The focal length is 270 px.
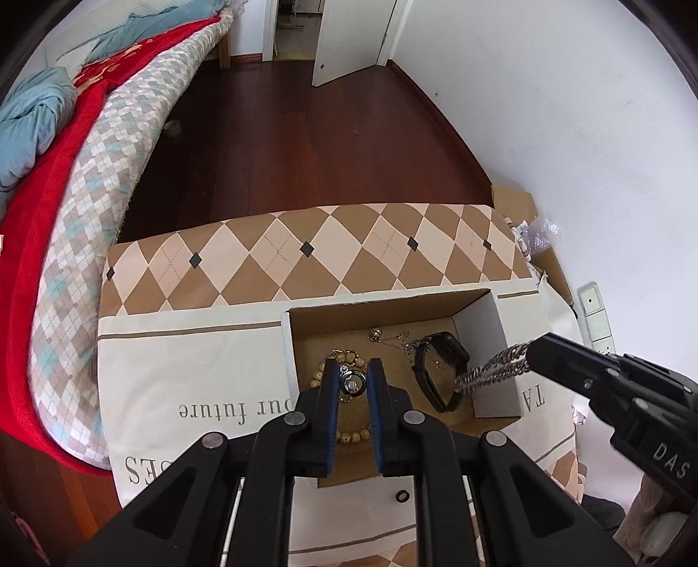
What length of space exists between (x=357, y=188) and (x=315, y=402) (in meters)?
0.938

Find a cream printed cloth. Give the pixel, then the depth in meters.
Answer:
(188, 371), 0.206 meters

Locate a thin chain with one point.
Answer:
(408, 346)

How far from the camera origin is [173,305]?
0.224m

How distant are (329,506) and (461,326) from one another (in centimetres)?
22.0

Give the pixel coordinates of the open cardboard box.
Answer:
(495, 349)

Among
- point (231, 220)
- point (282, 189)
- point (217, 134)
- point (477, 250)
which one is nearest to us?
point (231, 220)

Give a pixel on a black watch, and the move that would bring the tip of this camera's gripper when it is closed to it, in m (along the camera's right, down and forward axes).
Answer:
(441, 375), offset (0.091, 0.045, 0.119)

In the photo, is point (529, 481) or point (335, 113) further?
point (335, 113)

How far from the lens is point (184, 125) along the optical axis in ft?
3.011

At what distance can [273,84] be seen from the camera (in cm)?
115.1

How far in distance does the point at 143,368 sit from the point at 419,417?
253mm

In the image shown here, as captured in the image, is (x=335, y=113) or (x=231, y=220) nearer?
(x=231, y=220)

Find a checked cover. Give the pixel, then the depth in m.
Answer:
(306, 257), 0.270 m

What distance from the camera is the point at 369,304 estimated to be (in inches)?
7.56

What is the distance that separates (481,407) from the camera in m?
0.229

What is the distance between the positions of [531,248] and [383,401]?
941mm

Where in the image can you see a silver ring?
(352, 384)

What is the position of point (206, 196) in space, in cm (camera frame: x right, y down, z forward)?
(-50.4, -34.9, 79.1)

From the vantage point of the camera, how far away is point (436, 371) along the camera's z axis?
0.251 meters

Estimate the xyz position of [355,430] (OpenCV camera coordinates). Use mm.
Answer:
(4, 119, 217)

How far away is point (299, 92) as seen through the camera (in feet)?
3.748

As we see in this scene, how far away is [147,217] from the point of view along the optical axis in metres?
0.718
